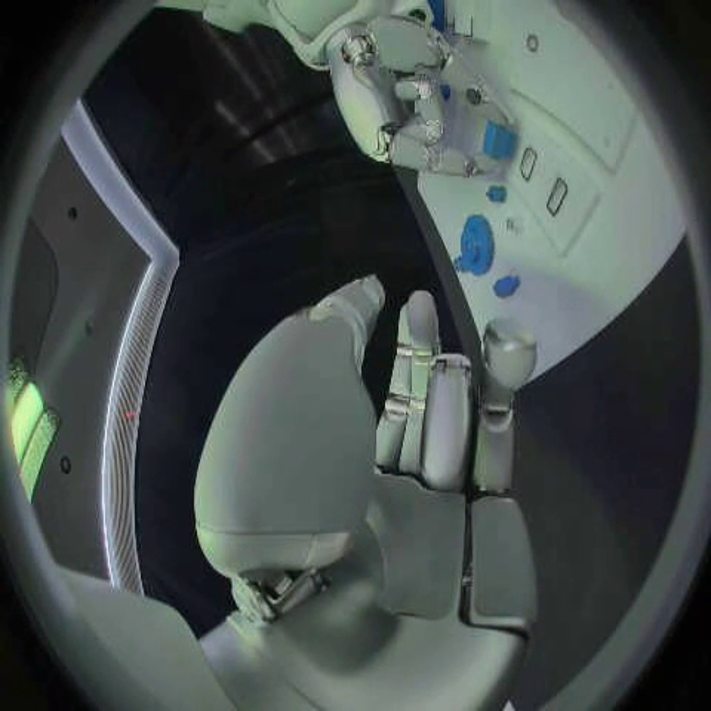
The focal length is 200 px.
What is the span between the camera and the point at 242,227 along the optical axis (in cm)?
109.7

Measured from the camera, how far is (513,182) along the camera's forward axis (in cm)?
12.6

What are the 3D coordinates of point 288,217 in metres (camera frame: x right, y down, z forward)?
(-0.397, -0.621, 0.991)

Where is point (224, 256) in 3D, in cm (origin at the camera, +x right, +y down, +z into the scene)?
(-83.5, -48.5, 102.7)

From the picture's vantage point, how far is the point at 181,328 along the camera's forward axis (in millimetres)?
897

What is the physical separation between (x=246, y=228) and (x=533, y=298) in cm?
142.0

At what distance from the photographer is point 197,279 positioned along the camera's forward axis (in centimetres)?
103.5

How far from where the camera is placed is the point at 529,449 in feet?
0.55

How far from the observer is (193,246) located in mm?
1253

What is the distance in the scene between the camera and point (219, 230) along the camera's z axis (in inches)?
46.81

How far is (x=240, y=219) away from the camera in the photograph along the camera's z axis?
1132 mm

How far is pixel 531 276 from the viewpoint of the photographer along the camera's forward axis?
0.461 ft

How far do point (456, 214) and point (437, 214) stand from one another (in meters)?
0.07

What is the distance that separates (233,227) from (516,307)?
1577 mm

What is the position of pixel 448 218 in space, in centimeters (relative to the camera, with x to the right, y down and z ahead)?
(15.1, -18.3, 28.8)
